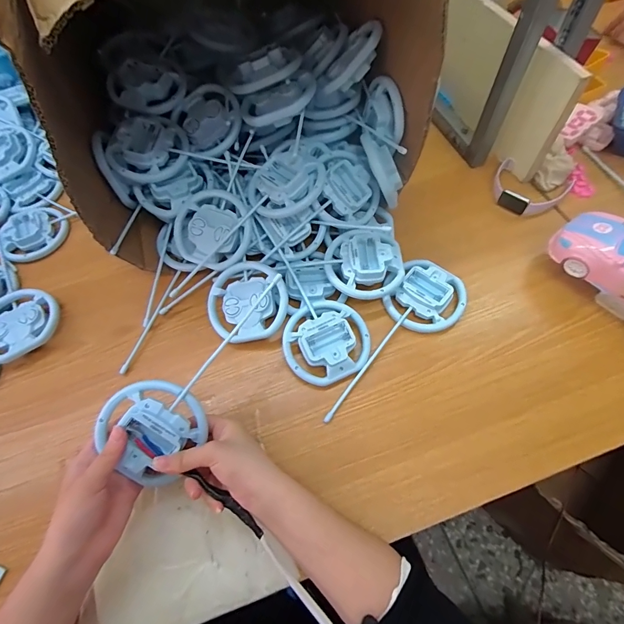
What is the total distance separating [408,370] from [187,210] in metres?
0.339

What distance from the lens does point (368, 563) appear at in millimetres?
309

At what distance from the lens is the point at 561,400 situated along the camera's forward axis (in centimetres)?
41.2

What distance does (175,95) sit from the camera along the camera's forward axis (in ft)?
1.602

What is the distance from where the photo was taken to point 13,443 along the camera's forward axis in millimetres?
409

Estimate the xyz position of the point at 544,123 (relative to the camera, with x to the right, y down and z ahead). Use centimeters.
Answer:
(31.7, -25.6, 49.4)

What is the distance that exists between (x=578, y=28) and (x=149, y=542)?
0.748 metres

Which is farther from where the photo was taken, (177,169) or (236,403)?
(177,169)

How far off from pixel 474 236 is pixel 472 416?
258mm

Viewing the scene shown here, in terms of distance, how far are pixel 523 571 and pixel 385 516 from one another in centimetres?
80.3

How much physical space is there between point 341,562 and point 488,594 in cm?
84.1

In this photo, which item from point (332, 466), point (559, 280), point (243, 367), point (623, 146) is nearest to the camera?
point (332, 466)

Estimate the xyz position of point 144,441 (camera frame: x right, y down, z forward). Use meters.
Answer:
(-0.158, 0.122, 0.342)

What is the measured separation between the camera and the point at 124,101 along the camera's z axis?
1.548 feet

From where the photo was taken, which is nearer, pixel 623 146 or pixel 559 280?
pixel 559 280

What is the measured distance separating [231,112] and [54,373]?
395mm

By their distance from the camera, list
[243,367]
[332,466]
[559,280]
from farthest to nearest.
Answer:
[559,280] → [243,367] → [332,466]

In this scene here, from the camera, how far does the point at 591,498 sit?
0.868 metres

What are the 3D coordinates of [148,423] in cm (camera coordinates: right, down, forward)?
(-15.1, 10.3, 33.6)

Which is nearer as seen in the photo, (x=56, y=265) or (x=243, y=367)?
(x=243, y=367)

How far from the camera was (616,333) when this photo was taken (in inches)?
17.45

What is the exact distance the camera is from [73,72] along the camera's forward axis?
1.369ft

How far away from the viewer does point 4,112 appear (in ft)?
2.100
